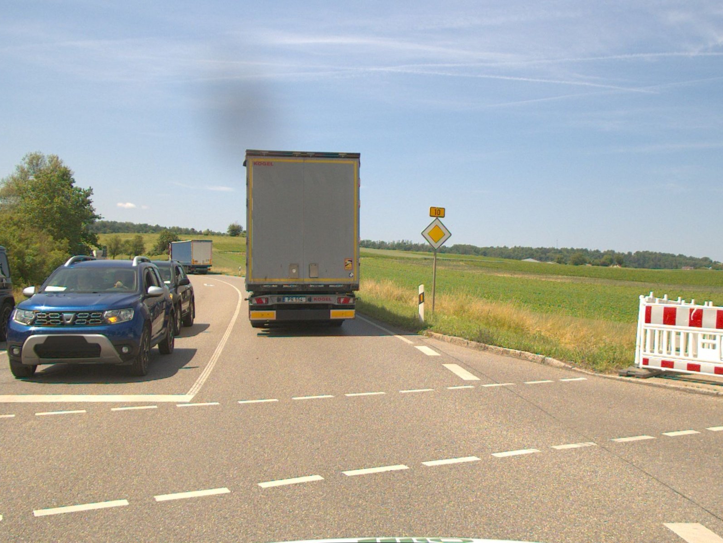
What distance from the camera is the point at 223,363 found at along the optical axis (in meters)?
12.0

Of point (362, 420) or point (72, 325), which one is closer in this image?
point (362, 420)

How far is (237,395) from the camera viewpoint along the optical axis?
9.08 m

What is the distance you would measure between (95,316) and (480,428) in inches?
215

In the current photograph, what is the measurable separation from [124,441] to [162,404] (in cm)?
182

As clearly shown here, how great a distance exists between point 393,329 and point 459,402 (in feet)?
32.1

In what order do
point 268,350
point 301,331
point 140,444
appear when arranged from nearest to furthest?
point 140,444, point 268,350, point 301,331

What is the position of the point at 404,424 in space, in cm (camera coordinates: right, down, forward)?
(44, 148, 743)

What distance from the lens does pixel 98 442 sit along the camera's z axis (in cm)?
646

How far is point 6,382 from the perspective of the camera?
32.8ft

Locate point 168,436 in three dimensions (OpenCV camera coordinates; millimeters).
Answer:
(-1797, 1466, 6860)

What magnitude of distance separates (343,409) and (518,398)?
7.49 ft

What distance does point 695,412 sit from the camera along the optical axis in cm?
831

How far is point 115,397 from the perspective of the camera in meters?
8.78

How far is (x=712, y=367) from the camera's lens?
10031 millimetres

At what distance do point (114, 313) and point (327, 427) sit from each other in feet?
13.9

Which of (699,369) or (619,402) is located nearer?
(619,402)

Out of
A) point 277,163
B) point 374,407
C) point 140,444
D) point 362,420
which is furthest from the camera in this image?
point 277,163

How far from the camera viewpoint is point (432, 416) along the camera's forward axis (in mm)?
7836

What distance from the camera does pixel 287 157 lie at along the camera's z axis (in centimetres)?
1578

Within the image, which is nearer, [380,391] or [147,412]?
[147,412]

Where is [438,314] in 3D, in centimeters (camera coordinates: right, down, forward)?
(219, 117, 2086)

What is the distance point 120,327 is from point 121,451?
12.8 feet
